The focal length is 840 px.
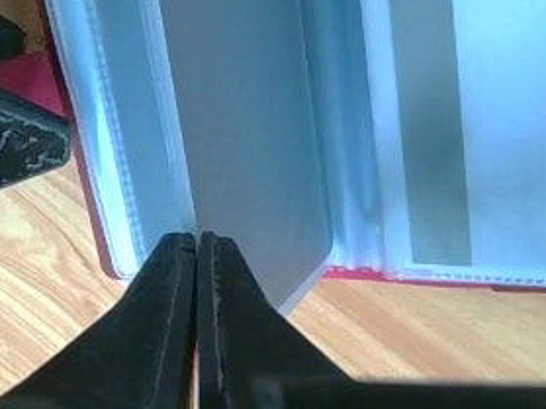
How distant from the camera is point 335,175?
0.626ft

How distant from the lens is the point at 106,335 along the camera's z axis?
0.096 meters

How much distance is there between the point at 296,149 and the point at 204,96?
0.038 m

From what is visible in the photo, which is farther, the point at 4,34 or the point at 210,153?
the point at 4,34

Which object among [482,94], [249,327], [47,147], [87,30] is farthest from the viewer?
[47,147]

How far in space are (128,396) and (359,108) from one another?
0.118 m

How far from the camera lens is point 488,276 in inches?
7.11

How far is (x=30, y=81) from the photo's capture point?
210 millimetres

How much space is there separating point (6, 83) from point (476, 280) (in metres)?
0.125

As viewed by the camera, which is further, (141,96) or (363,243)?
(363,243)

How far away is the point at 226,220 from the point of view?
0.154 meters

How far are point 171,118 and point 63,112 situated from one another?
8.1 cm

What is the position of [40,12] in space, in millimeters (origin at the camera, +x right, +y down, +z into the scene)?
(-62, -51, 215)

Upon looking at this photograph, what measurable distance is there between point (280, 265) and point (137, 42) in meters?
0.061

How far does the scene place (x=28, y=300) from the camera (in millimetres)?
255

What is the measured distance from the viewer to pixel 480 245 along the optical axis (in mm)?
178

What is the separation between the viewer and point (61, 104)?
8.32 inches

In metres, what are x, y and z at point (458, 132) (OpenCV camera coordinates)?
(0.037, -0.015, 0.172)

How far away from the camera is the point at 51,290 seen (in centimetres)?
24.9

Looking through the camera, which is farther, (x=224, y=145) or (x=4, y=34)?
(x=4, y=34)

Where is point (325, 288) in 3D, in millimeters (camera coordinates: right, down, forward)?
(13, 21, 213)

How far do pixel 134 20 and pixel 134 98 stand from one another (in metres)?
0.013

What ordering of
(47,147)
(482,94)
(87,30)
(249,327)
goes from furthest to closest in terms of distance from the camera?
(47,147) > (482,94) > (87,30) > (249,327)
